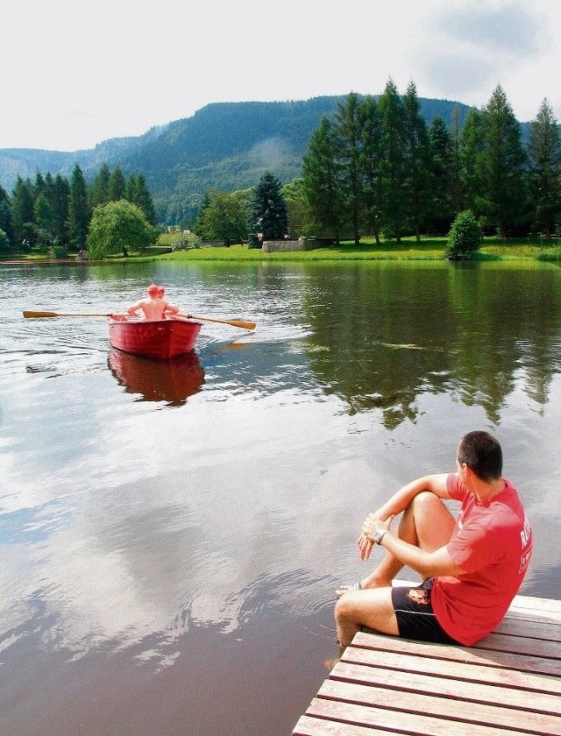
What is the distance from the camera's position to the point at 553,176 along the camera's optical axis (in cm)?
6812

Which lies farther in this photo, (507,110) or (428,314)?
(507,110)

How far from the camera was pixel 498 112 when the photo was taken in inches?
2721

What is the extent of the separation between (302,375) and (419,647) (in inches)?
428

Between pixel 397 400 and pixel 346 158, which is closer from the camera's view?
pixel 397 400

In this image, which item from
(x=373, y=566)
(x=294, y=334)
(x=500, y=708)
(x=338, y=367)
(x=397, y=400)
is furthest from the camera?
(x=294, y=334)

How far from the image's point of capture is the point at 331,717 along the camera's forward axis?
3.38 m

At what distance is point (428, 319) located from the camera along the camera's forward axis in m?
23.3

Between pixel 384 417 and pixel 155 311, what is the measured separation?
804cm

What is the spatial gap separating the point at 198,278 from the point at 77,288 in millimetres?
11013

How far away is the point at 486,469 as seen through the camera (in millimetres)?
3758

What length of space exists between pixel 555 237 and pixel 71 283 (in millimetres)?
45777

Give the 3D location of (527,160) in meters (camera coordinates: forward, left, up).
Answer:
(69.62, -25.08, 21.07)

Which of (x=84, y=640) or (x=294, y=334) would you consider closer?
(x=84, y=640)

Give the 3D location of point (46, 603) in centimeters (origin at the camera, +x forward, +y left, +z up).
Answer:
(564, 193, -194)

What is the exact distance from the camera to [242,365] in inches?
640

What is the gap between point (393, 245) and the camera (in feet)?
230

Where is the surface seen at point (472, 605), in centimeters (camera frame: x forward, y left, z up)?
(390, -109, -135)

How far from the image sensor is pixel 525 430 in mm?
9969

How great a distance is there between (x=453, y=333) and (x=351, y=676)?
17.3 metres

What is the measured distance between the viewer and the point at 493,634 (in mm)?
4055

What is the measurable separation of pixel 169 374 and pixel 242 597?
10272 millimetres

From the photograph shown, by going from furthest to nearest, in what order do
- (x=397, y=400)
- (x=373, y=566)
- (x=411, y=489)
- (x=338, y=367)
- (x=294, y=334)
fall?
(x=294, y=334)
(x=338, y=367)
(x=397, y=400)
(x=373, y=566)
(x=411, y=489)
